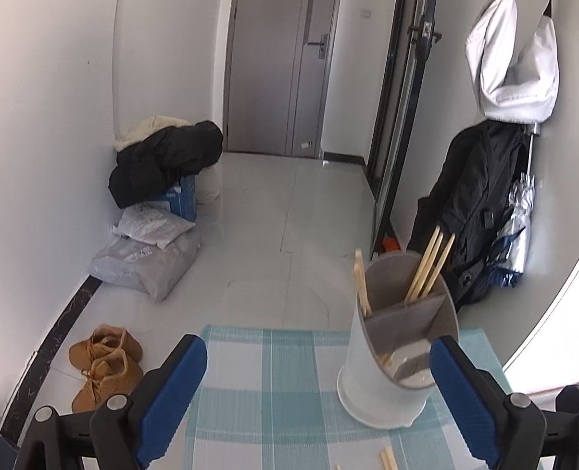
Could you estimate how far the teal-and-white checked woven cloth at 270,414 is from the camera in feet? Round it. Reply in plain English.
=> It's roughly 1ft from the lens.
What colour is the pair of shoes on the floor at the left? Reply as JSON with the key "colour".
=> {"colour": "brown"}
quick q: pixel 366,81 under 5ft from the cam? Answer yes or no.
=> No.
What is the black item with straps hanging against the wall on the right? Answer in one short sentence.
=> It is a black backpack.
Give the depth of pixel 308,272 relative to the camera. Use feet. Round it. Reply in plain English.
=> Pixel 308,272 sits about 4ft away.
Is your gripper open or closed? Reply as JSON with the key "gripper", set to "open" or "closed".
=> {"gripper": "open"}
What's the length of the vector from the teal-and-white checked woven cloth at 270,414 to pixel 308,272 in feet? Round it. Reply in plain English.
=> Estimated: 3ft.
